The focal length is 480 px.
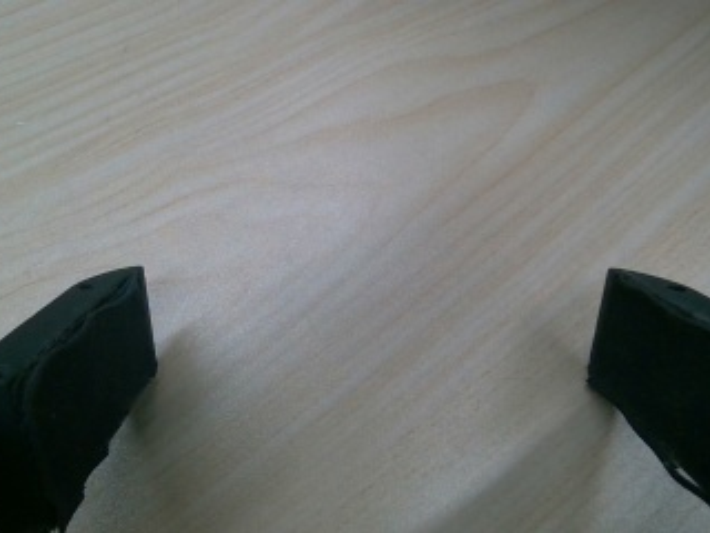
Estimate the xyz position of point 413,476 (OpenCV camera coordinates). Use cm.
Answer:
(1.1, 3.9, 9.0)

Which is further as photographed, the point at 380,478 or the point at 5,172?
the point at 5,172

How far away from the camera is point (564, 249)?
0.11m

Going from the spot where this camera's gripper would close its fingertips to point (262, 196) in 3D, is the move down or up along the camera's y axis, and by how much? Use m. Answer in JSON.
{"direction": "up", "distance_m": 0.025}

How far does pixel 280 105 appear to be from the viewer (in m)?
0.13

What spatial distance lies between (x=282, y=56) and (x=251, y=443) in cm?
10.5

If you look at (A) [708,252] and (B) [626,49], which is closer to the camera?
(A) [708,252]

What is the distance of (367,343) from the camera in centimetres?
10.1

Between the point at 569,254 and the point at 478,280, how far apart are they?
2.3 centimetres

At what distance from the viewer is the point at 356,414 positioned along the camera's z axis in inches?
3.71

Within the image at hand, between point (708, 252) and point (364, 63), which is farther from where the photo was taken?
point (364, 63)

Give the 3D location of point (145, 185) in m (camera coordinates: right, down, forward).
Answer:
(-0.052, -0.020, 0.116)

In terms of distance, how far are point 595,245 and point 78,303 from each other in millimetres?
107

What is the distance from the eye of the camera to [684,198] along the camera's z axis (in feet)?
0.40

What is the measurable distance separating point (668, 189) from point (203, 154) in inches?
4.58

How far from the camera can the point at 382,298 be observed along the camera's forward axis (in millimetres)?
105

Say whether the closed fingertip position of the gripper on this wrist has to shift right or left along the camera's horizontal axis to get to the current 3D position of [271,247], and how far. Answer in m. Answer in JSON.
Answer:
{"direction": "left", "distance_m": 0.023}

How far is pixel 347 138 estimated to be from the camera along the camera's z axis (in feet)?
0.41

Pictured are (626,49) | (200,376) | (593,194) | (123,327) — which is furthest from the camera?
(626,49)

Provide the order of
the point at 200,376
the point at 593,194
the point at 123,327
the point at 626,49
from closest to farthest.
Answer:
the point at 123,327 < the point at 200,376 < the point at 593,194 < the point at 626,49

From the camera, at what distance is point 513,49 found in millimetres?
142

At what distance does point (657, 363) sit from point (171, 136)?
11.6cm

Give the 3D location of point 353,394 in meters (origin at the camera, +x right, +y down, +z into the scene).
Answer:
(0.000, 0.025, 0.096)

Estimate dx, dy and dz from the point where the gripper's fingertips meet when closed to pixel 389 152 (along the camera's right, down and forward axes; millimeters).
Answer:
(5, -37, 10)

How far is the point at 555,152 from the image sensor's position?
0.413 feet

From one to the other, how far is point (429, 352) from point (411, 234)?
0.092 feet

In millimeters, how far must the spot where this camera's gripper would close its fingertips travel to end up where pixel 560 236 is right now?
46
